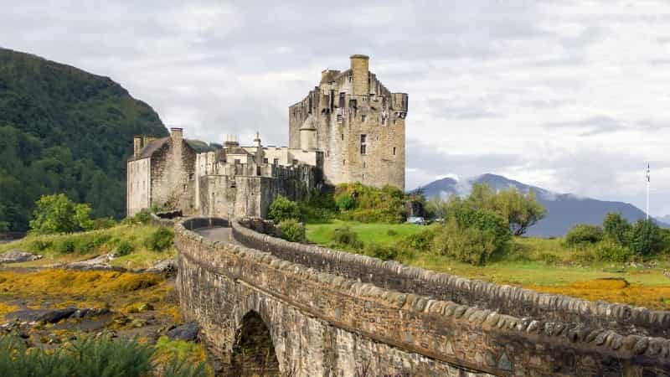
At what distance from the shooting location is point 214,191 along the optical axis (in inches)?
2188

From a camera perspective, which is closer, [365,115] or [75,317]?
[75,317]

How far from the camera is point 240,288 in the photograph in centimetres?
1980

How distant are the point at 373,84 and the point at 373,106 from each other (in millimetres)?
2499

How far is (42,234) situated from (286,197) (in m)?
20.9

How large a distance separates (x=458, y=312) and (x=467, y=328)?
32 centimetres

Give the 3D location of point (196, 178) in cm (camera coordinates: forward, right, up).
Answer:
(6506, -1126, 78)

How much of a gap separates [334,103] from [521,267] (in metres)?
29.1

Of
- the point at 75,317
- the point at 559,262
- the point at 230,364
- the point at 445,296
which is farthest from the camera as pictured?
the point at 559,262

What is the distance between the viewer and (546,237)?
56750 millimetres

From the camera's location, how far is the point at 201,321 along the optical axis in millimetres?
24531

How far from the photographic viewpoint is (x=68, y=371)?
12852 millimetres

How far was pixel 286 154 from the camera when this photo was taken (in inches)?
2618

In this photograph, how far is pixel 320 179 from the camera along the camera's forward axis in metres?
68.0

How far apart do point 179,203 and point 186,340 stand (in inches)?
1659

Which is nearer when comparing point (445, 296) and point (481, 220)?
point (445, 296)

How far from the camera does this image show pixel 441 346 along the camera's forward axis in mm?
11148

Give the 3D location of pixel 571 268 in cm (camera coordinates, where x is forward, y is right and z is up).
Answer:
(4422, 1306, -442)

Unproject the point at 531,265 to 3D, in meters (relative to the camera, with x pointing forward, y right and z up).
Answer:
(44.78, 10.98, -4.33)

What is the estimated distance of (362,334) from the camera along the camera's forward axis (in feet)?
42.9

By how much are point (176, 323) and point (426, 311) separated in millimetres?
18631

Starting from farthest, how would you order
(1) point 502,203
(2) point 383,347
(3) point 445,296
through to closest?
1. (1) point 502,203
2. (3) point 445,296
3. (2) point 383,347

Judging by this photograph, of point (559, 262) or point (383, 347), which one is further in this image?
point (559, 262)
